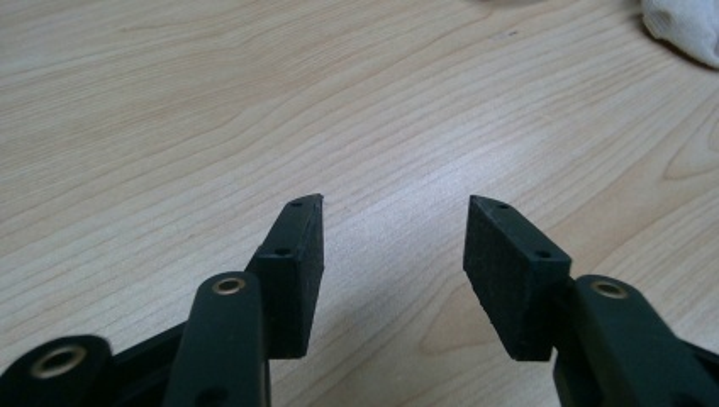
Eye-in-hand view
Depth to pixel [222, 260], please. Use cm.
About 13.6 centimetres.
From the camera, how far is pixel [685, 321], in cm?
About 12.6 centimetres.
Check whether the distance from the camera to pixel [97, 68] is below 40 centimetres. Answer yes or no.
yes
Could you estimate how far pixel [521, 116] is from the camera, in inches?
Close to 6.9 inches.
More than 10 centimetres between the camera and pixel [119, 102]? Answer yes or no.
yes
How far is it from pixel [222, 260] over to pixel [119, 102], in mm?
Somewhere around 105 millimetres.
